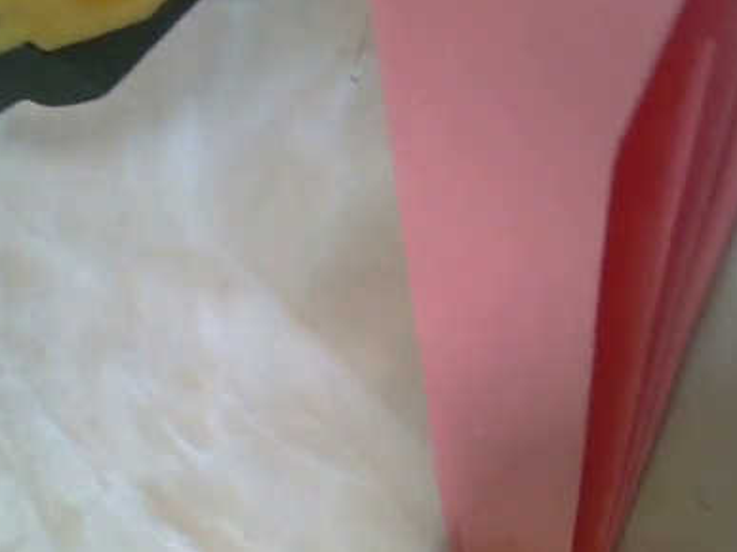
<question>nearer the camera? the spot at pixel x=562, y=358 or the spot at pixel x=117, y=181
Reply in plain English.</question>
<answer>The closer one is the spot at pixel x=562, y=358.</answer>
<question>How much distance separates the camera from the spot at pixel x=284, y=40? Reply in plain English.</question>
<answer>That's 90 millimetres.</answer>
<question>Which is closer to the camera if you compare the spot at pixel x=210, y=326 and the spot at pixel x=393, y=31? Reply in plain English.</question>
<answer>The spot at pixel x=393, y=31 is the nearer one.</answer>
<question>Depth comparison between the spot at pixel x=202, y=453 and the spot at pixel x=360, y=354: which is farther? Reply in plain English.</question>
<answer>The spot at pixel x=202, y=453, it's more distant.</answer>
